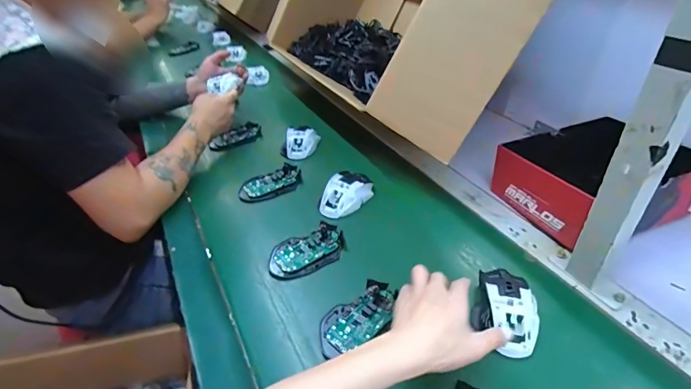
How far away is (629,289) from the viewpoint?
1.595 ft

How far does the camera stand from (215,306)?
1.648ft

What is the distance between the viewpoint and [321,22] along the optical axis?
1045mm

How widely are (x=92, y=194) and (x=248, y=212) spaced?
0.738 ft

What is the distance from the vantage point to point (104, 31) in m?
0.790

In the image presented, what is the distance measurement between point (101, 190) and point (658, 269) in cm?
77.5

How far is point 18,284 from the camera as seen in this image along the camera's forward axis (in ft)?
2.423

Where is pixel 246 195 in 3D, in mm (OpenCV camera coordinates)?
(-174, 3, 679)

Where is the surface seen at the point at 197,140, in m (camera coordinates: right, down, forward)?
(-0.274, -0.100, 0.714)

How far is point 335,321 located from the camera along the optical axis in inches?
18.39

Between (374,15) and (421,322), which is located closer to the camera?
(421,322)

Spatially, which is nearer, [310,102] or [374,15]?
[374,15]

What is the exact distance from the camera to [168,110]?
37.52 inches

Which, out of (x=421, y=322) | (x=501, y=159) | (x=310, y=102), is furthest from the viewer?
(x=310, y=102)

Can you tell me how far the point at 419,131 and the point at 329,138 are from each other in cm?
25.1

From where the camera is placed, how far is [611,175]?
42.4 cm

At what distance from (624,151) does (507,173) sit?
0.223 metres

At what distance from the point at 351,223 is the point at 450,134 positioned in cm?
21.0

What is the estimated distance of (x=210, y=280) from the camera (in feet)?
1.763

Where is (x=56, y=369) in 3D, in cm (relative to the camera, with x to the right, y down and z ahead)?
(-50.7, 30.6, 67.8)

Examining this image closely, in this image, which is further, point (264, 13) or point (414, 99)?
point (264, 13)

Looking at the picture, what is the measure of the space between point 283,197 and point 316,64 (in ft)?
1.406

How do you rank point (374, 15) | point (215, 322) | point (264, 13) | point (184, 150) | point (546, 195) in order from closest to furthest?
point (215, 322) → point (546, 195) → point (184, 150) → point (374, 15) → point (264, 13)
